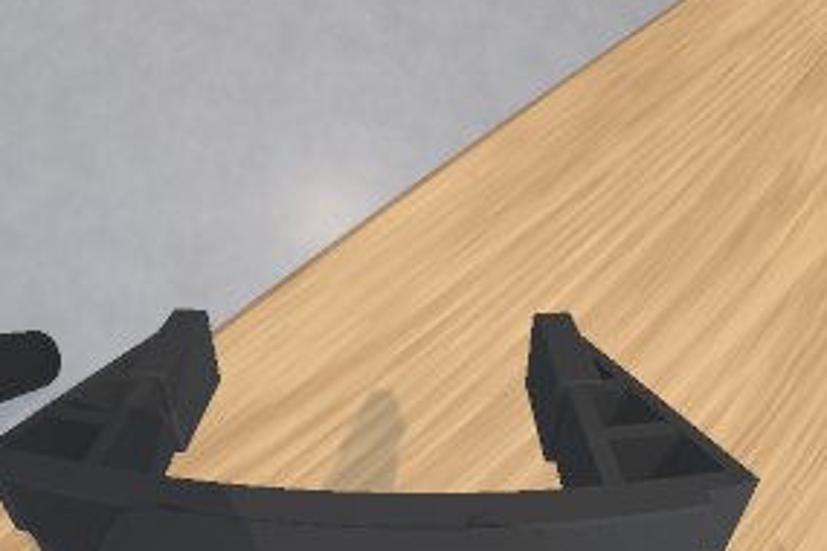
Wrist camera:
The distance from the gripper fingertips to the point at column 741, row 361 is what in millimetres? Just the number.
177

